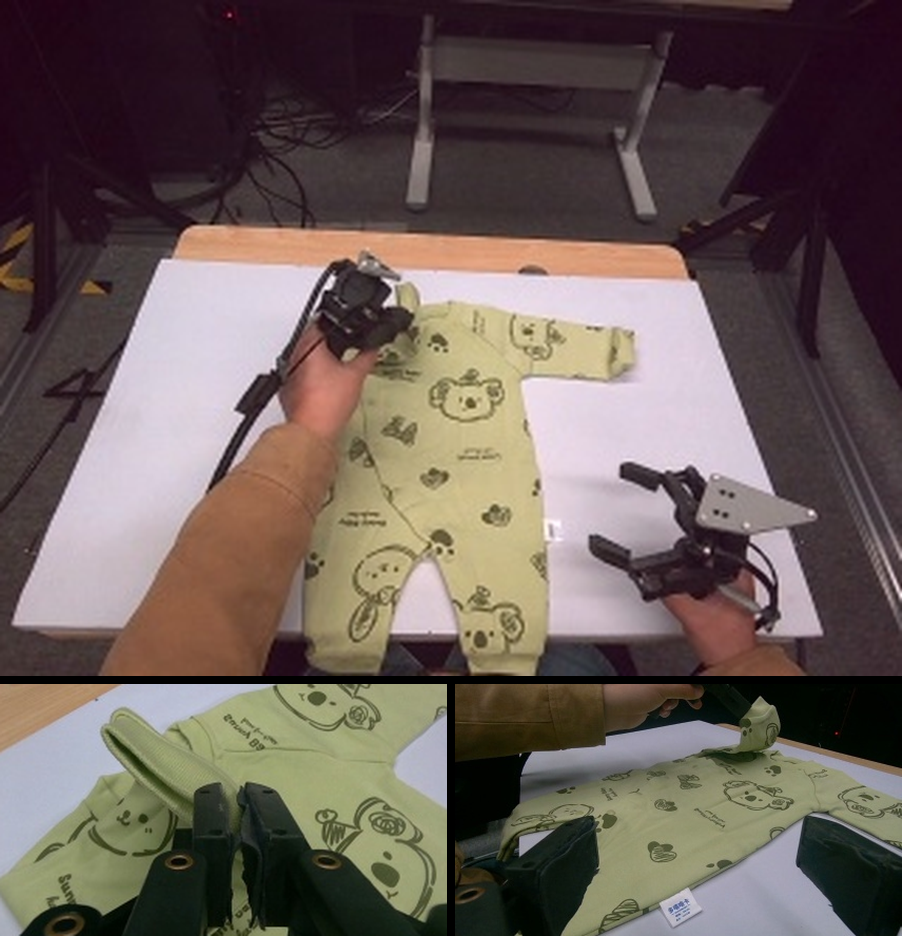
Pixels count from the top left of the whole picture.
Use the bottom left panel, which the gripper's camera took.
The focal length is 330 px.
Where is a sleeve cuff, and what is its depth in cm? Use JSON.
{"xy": [147, 757], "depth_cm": 13.8}
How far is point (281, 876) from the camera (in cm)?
8.7
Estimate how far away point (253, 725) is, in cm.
23.6
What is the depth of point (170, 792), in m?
0.145
